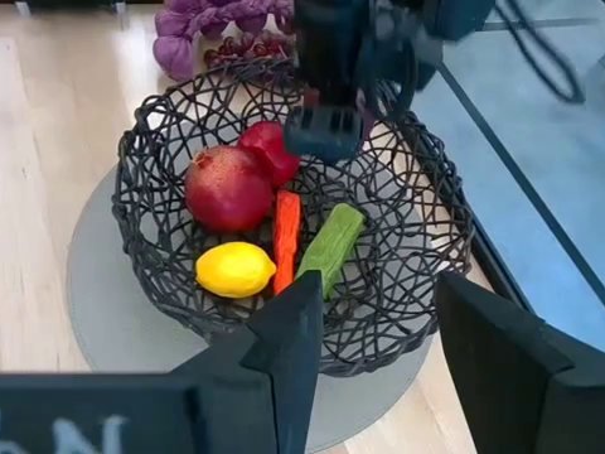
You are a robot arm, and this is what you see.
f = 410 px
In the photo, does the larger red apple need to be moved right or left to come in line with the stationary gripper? Right
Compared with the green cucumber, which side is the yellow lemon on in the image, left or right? Left
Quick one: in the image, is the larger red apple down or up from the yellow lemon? Up
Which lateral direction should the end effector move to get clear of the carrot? Right
